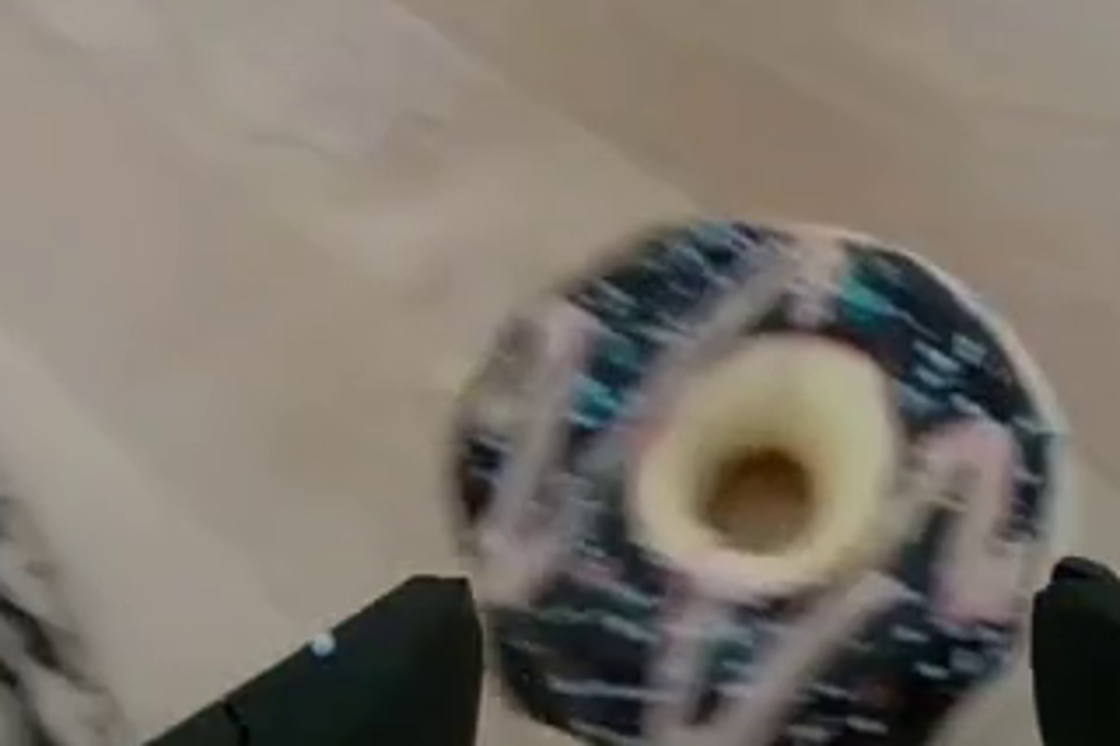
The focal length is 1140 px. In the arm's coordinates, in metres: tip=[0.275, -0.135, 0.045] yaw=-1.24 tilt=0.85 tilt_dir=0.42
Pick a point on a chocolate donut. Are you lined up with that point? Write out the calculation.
Chocolate donut: at (747, 670)
Where the gripper would land if it went straight down: (764, 674)
Offset right in the image ≈ -0.002 m
Offset up in the image ≈ 0.001 m
Image right, in the arm's axes = (cos(yaw), sin(yaw)) = (cos(-1.24), sin(-1.24)) = (0.325, -0.946)
Image up, in the arm's axes = (-sin(yaw), cos(yaw)) = (0.946, 0.325)
Move = offset right × image right + offset up × image up = -0.002 × (0.325, -0.946) + 0.001 × (0.946, 0.325) = (0.000, 0.002) m
Target = tip + move = (0.275, -0.135) + (0.000, 0.002) = (0.275, -0.133) m
Distance to move = √(0.000² + 0.002²) = 0.002 m
Lined up (within 0.02 m)? 0.002 < 0.02, so yes
